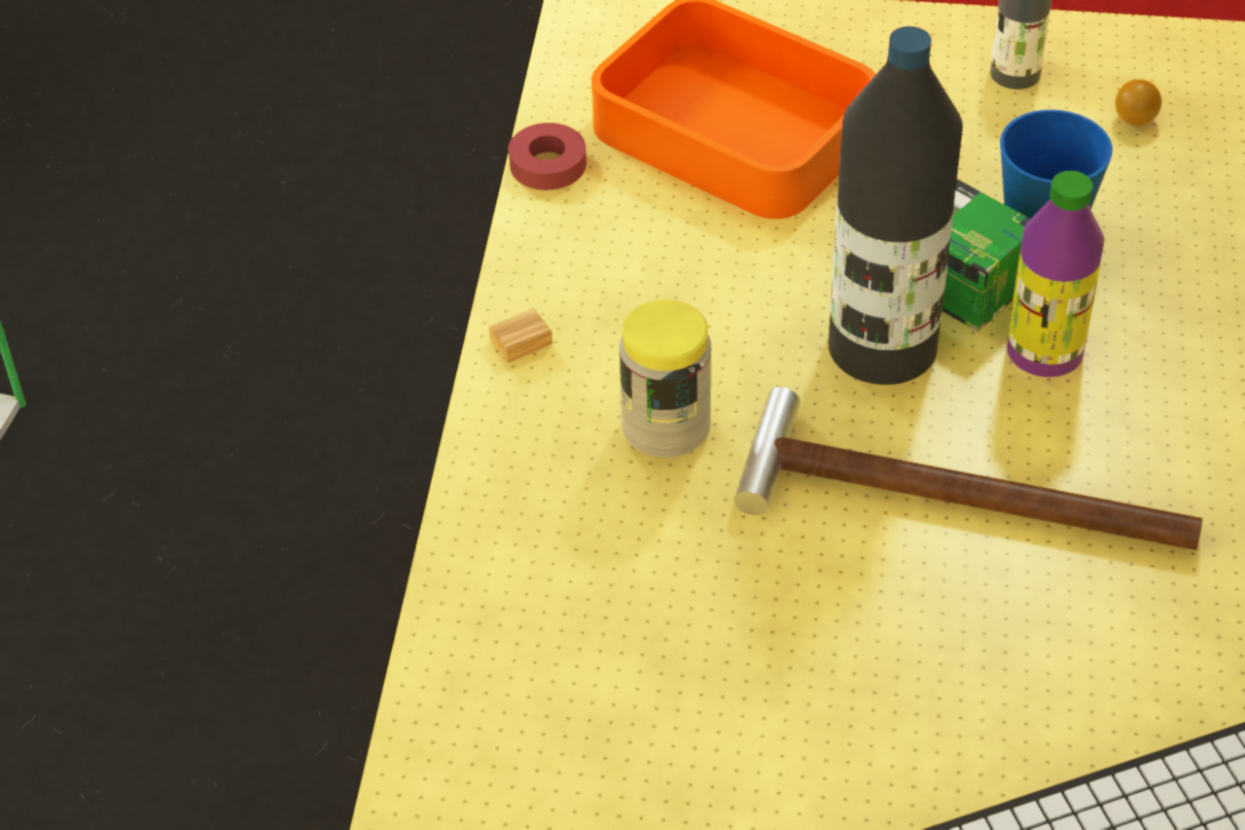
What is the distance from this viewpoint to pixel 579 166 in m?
2.03

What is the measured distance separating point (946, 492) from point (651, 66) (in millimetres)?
557

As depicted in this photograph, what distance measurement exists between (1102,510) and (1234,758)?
22.2 cm

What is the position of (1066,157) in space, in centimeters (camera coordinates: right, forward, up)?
(37.1, 197.0, 21.5)

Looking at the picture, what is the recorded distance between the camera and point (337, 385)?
2.99 metres

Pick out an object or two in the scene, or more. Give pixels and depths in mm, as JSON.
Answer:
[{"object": "block", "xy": [520, 334], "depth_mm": 1886}, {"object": "bottle", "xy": [894, 218], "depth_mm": 1735}]

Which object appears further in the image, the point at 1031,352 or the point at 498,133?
the point at 498,133

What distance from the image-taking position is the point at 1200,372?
186.9 cm

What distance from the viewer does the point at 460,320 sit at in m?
3.06

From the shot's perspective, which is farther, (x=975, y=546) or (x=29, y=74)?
(x=29, y=74)

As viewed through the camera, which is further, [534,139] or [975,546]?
[534,139]

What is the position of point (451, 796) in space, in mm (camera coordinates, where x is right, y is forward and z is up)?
(-117, 1615, -261)

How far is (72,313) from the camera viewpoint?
3.08 m

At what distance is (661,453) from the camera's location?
1.81 m

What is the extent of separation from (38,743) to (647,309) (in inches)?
46.29

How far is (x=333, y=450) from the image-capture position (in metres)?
2.91

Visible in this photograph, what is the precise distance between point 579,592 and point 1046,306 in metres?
0.42

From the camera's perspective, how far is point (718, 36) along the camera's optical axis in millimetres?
2132
